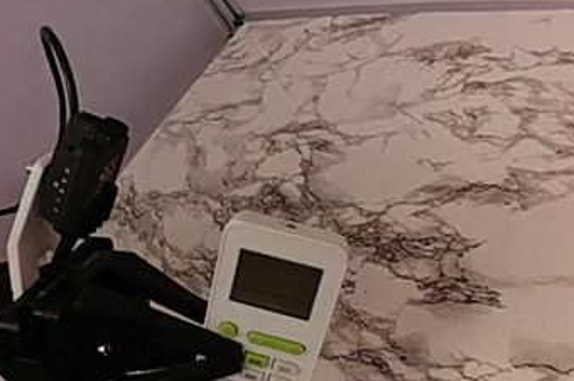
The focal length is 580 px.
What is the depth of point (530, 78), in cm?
47.4
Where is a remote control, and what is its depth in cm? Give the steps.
Position in the image: (282, 268)
Edge pixels: (210, 328), (318, 355)
Apparent span = √((318 − 210)² + (355 − 328)²) = 111 px
Physical span ≈ 5.1 cm
Depth = focal length × physical span ÷ apparent span = 580 × 5.1 ÷ 111 = 26.6 cm
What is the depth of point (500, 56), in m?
0.514
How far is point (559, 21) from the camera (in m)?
0.495
